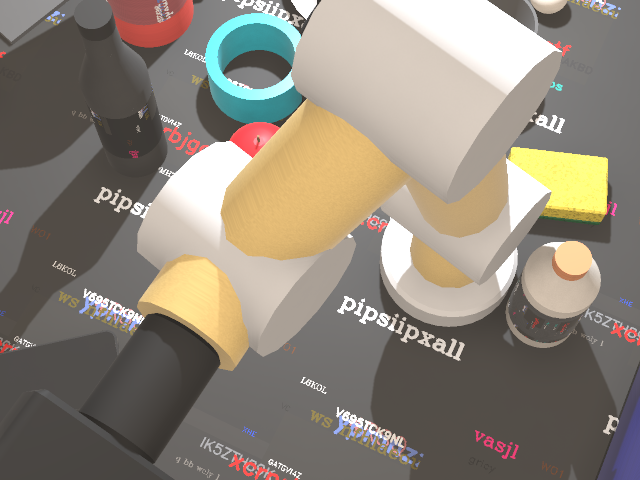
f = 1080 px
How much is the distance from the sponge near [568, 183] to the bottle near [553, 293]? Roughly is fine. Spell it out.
seven inches
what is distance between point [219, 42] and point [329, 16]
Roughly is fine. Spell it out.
twenty-one inches
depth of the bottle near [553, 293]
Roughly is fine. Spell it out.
thirty-five inches
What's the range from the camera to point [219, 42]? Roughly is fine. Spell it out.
forty-two inches
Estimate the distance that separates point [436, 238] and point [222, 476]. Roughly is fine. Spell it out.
eleven inches
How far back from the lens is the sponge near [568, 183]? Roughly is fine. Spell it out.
forty inches
